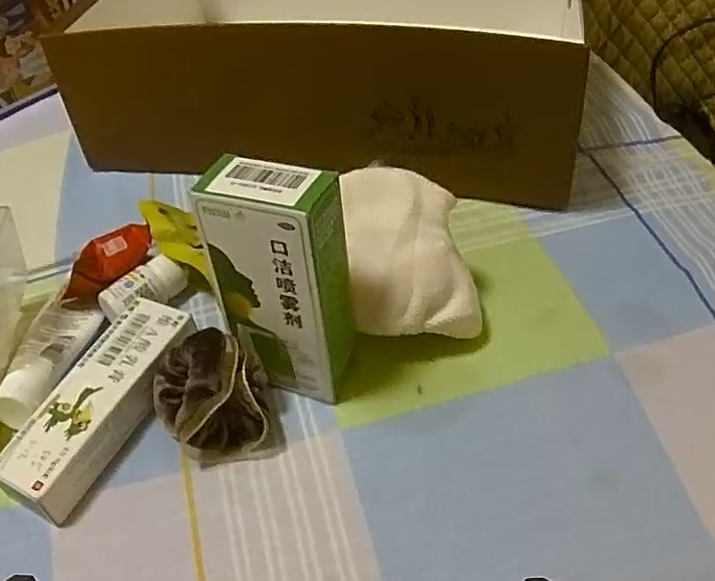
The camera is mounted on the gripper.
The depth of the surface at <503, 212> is 448 mm.
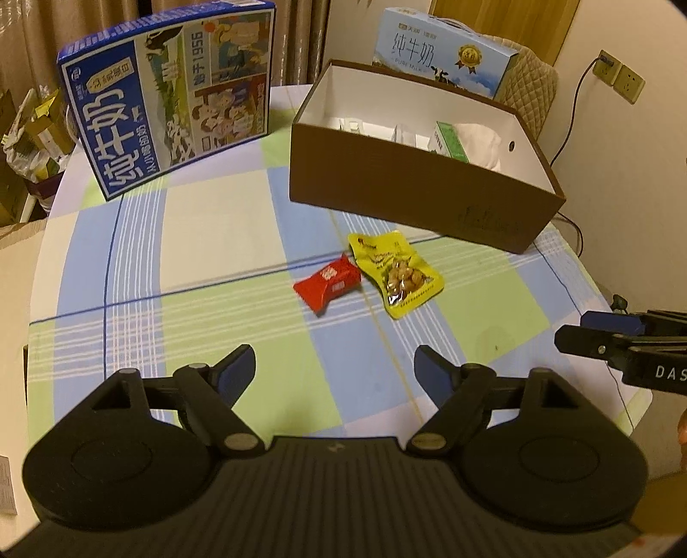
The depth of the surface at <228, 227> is 372 mm.
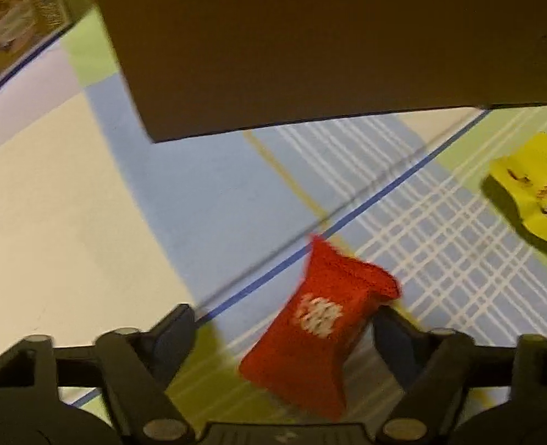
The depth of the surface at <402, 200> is 194 mm.
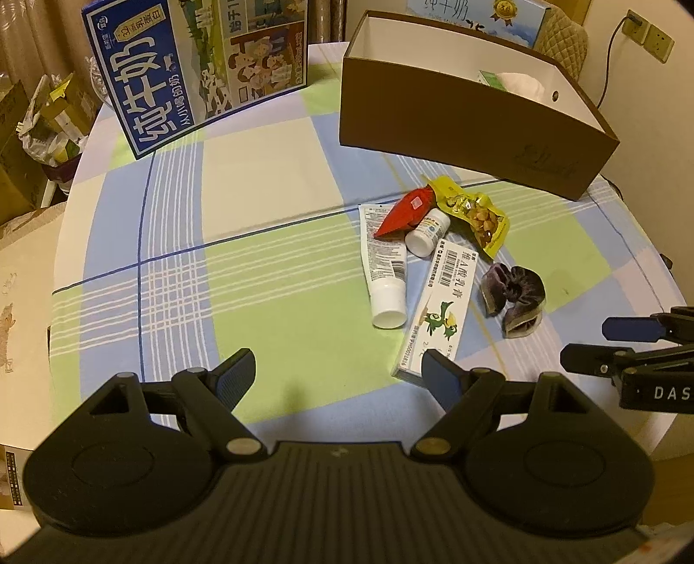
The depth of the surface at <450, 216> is 324 mm.
